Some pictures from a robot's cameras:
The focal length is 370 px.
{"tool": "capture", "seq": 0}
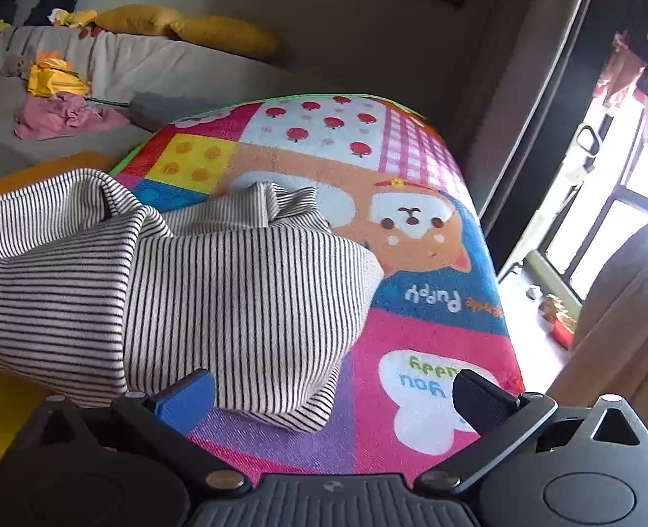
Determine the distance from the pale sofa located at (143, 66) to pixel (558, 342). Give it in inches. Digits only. 106.2
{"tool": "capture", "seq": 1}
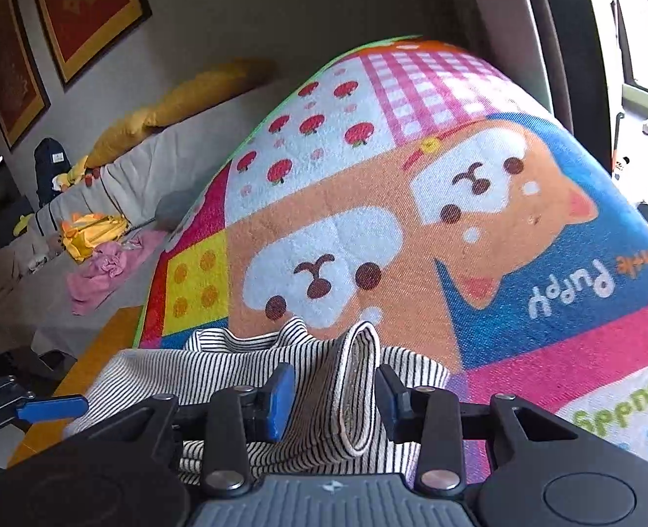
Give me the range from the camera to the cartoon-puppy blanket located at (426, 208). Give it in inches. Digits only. 10.9
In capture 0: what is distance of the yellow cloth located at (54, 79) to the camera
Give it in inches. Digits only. 38.3
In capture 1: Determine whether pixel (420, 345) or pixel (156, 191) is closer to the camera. pixel (420, 345)
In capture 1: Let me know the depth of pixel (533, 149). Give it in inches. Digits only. 9.8
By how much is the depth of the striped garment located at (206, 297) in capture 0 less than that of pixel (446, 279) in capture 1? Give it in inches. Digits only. 2.5
